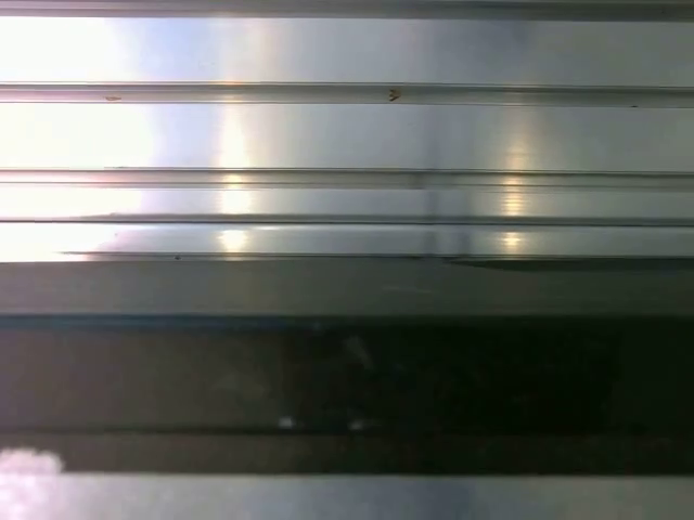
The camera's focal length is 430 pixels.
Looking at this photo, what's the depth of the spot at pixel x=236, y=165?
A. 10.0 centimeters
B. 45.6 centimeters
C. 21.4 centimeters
C

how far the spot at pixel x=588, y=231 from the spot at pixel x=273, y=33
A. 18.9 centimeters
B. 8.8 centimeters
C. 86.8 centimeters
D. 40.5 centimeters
A

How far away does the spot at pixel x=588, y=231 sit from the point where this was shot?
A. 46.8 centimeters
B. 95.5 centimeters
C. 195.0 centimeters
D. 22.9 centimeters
D

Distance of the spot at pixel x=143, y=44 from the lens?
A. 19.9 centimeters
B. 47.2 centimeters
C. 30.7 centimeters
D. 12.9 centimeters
A

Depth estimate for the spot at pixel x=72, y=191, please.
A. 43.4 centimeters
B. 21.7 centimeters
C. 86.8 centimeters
B

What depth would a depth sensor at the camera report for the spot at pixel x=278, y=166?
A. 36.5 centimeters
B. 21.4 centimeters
B

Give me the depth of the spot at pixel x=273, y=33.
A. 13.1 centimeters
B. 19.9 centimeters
B

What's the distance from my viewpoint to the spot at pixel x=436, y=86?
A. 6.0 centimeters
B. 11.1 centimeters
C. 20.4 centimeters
C

